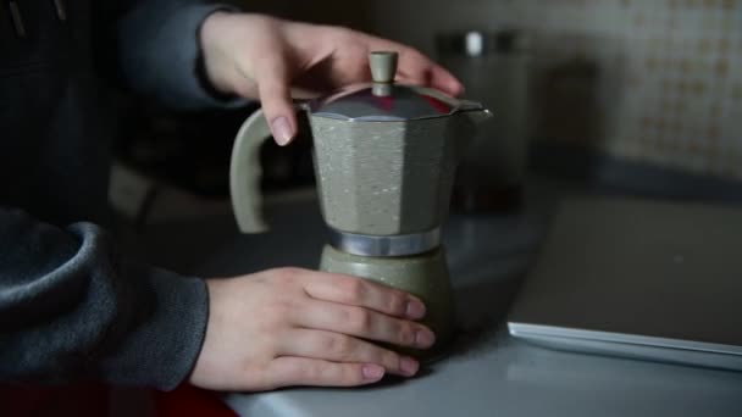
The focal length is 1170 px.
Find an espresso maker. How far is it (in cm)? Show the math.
Position in the image: (376, 183)
Endpoints: (334, 93), (449, 337)
Size in pixels = √((449 − 334)² + (337 − 93)²) = 270 px
True size ≈ 17.0 cm
Depth = focal length × true size / size in pixels = 1170 × 17.0 / 270 = 73.7 cm
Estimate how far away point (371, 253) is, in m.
0.76
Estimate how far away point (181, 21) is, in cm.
94.0
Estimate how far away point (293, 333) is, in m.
0.74
